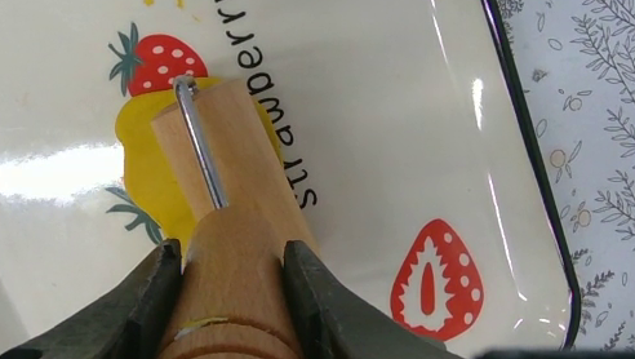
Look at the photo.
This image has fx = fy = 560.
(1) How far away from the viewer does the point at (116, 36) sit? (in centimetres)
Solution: 22.8 centimetres
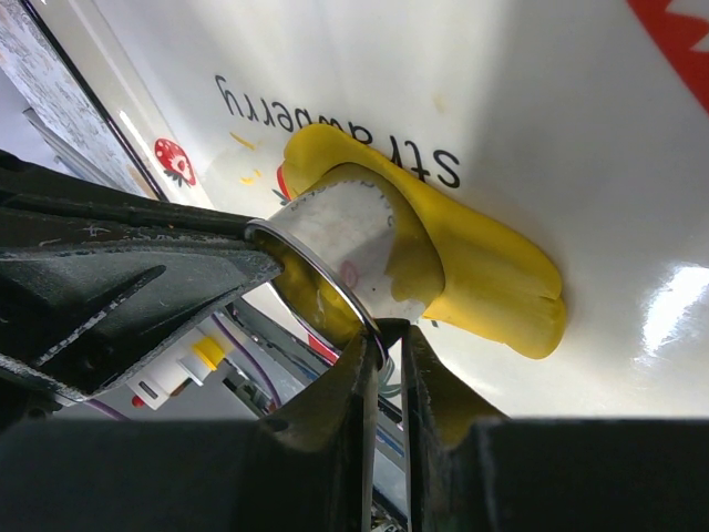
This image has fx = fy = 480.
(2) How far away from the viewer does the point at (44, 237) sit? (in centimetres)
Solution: 13.5 centimetres
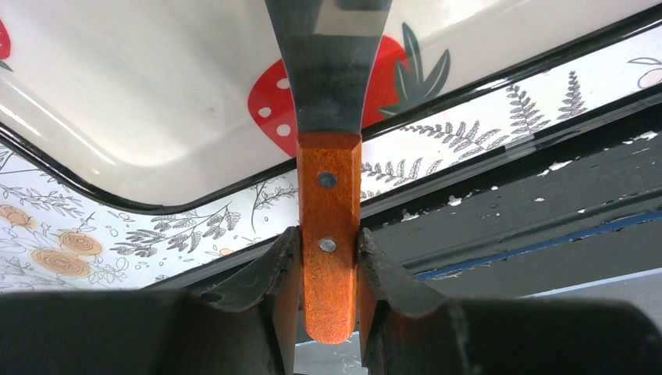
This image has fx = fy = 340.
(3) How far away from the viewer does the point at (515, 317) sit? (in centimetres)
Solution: 3.2 centimetres
